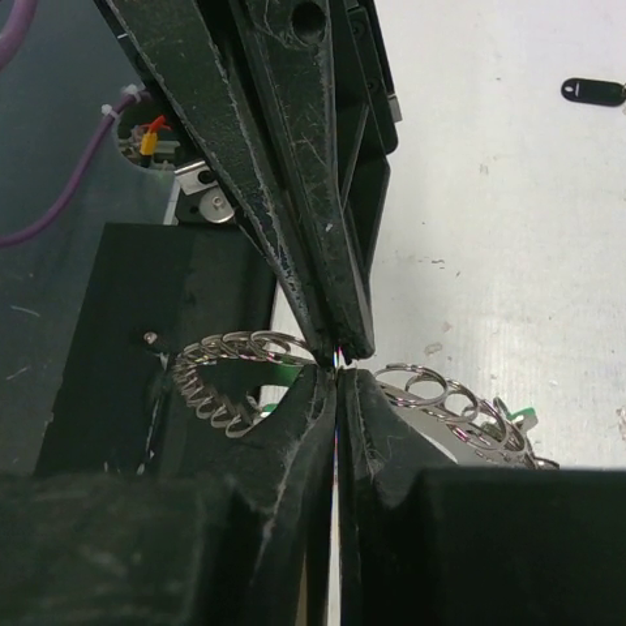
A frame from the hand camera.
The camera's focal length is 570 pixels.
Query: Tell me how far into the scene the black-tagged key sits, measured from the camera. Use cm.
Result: 42.7 cm
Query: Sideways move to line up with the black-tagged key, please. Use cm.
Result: Right by 18.4 cm
